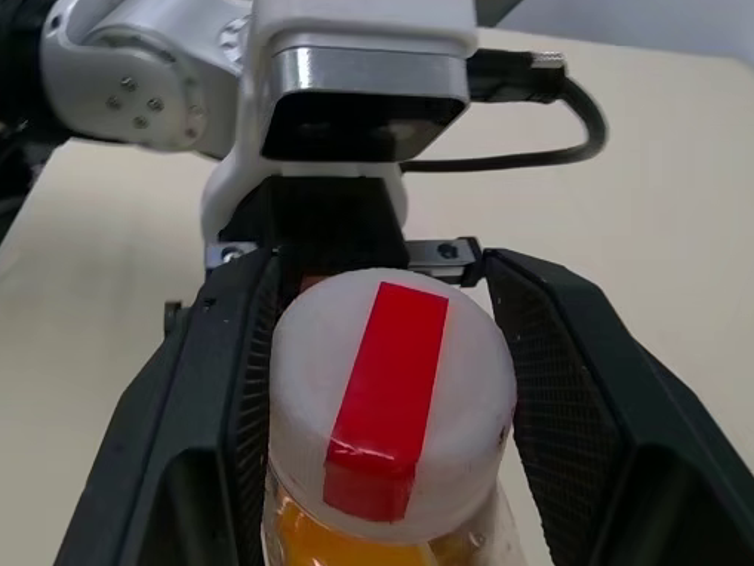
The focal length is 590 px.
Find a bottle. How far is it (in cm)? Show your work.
Location: (394, 374)
Endpoints: (271, 415), (510, 426)
Span in the image = √((510 - 271)² + (426 - 415)²) = 239 px
Actual span ≈ 3.2 cm
Distance from the camera = focal length × actual span / span in the image = 590 × 3.2 / 239 = 7.9 cm
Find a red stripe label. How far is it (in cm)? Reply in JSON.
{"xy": [375, 448], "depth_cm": 7.2}
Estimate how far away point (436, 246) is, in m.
0.15
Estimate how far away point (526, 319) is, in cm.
8.5
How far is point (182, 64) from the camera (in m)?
0.20
